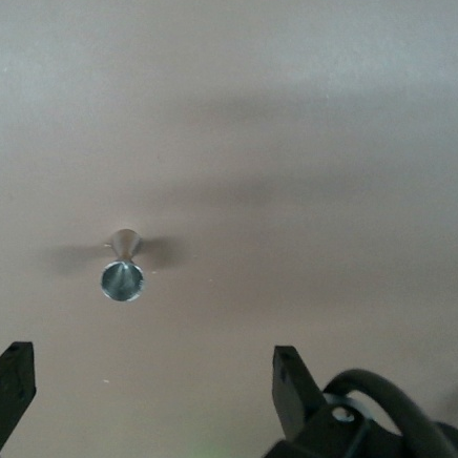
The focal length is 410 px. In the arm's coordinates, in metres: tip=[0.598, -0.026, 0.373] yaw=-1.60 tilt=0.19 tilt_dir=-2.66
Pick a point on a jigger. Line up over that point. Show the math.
Jigger: at (122, 269)
Where the gripper would land: (143, 186)
Offset right in the image ≈ -0.028 m
Offset up in the image ≈ -0.074 m
Image right, in the arm's axes = (cos(yaw), sin(yaw)) = (cos(-1.60), sin(-1.60)) = (-0.029, -1.000)
Image up, in the arm's axes = (-sin(yaw), cos(yaw)) = (1.000, -0.029)
Move = offset right · image right + offset up · image up = -0.028 · (-0.029, -1.000) + (-0.074) · (1.000, -0.029) = (-0.073, 0.030) m
Goal = tip + move = (0.598, -0.026) + (-0.073, 0.030) = (0.525, 0.004) m
Length of the move = √((-0.073)² + 0.030²) = 0.079 m
Lined up already (within 0.02 m)? 0.079 ≥ 0.02, so no
